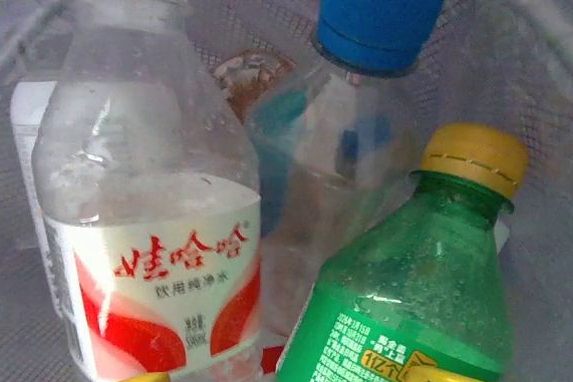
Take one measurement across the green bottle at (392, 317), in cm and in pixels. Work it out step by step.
Physical span ~ 5.5 cm
Edges: (315, 283), (504, 366)
Span in the image = sqrt((504 - 315)**2 + (366 - 283)**2) = 206 px
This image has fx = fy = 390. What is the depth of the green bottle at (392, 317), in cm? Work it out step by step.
Distance = focal length * physical span / span in the image = 390 * 5.5 / 206 = 10.4 cm
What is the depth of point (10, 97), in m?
0.167
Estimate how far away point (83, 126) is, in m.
0.102
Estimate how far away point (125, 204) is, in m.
0.100
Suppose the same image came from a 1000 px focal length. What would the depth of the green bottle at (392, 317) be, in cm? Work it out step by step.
Distance = focal length * physical span / span in the image = 1000 * 5.5 / 206 = 26.7 cm
